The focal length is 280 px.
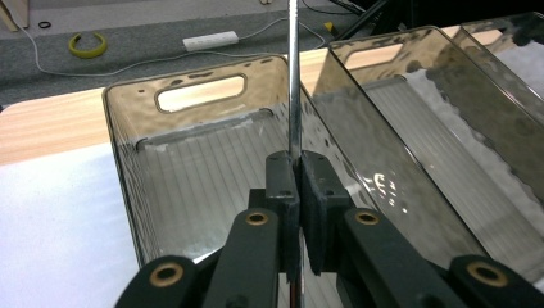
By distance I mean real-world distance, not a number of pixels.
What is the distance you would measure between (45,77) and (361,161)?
134.3 cm

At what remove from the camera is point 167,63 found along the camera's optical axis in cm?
125.5

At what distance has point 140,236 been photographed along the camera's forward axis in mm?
165

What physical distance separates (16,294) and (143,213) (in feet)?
0.344

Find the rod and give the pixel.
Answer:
(294, 77)

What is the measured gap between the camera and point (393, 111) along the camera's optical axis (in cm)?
34.7

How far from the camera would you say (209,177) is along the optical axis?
265 mm

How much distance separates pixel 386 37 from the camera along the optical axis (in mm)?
303

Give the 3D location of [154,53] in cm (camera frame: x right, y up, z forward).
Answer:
(-54.1, 46.7, 127.6)

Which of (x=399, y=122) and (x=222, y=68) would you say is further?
(x=399, y=122)

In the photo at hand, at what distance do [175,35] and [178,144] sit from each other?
1.281m

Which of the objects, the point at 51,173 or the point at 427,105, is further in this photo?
the point at 427,105

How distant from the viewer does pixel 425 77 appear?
361mm

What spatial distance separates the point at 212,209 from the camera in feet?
0.816

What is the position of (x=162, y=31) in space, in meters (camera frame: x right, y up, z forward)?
(-0.538, 0.604, 1.358)

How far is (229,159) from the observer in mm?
277

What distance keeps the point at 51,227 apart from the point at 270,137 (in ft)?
0.677

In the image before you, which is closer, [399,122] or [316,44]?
[399,122]
